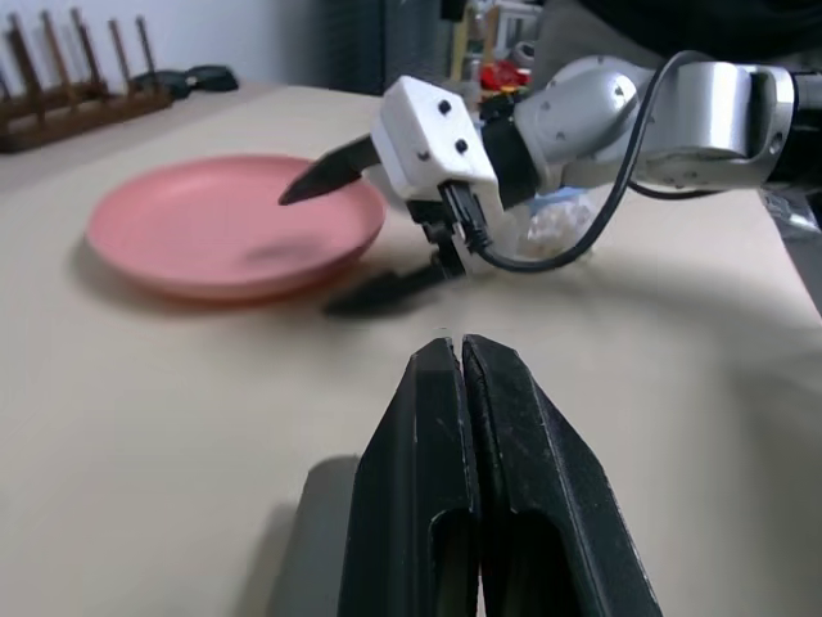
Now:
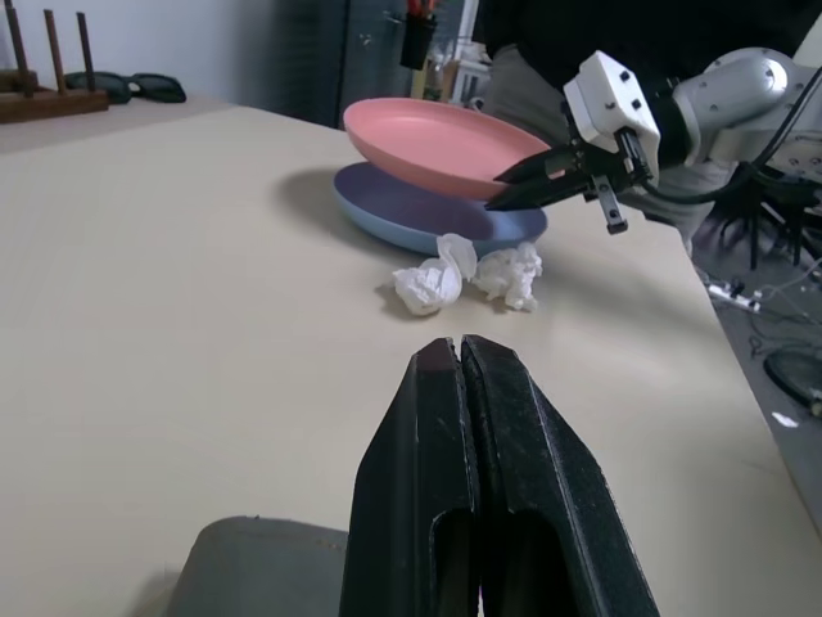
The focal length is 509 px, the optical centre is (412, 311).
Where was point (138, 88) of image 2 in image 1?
[195, 81]
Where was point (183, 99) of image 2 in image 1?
[235, 86]
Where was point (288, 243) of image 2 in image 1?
[351, 216]
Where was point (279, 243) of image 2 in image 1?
[343, 217]
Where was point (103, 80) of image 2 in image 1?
[165, 78]
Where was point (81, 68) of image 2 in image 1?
[146, 69]
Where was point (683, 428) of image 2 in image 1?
[750, 363]
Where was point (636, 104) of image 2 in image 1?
moved
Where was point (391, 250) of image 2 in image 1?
hidden
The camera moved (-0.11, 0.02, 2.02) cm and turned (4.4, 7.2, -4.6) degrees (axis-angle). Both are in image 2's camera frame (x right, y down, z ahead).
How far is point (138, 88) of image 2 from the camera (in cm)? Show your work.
Same point in image 1: (195, 81)
Lens distortion: small
With the camera's turn undone = (195, 81) rotated by (-4.4, -7.2, 4.6) degrees = (142, 95)
Disparity in y = 95 − 88 = 7 px, too small to triangulate
Estimated depth ≈ 67.1 cm
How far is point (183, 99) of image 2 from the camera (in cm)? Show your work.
Same point in image 1: (235, 86)
Lens distortion: small
With the camera's turn undone = (235, 86) rotated by (-4.4, -7.2, 4.6) degrees = (185, 105)
Disparity in y = 105 − 99 = 6 px, too small to triangulate
Estimated depth ≈ 70.2 cm
